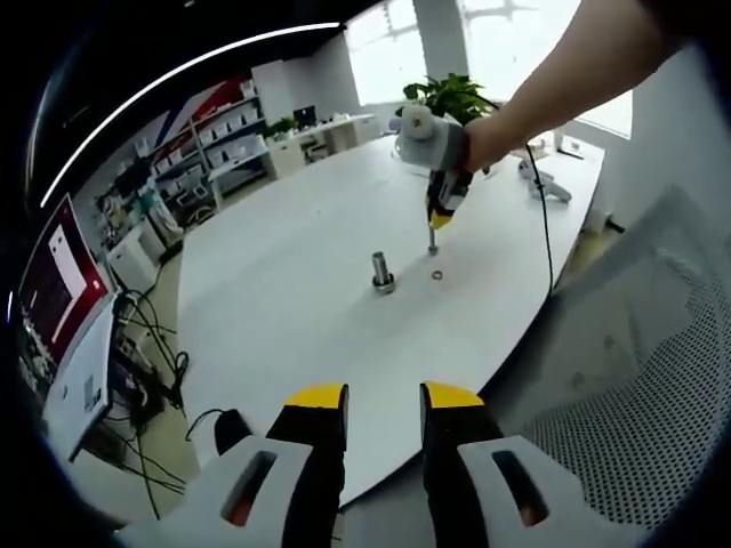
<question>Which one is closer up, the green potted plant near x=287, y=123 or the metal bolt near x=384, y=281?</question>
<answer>The metal bolt</answer>
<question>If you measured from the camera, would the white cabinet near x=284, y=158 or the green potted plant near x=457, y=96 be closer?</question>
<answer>The green potted plant</answer>
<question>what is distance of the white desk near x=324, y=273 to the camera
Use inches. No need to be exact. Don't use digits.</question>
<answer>Eighteen inches</answer>
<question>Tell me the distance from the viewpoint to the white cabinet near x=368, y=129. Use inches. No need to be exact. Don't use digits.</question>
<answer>One hundred twenty-one inches</answer>
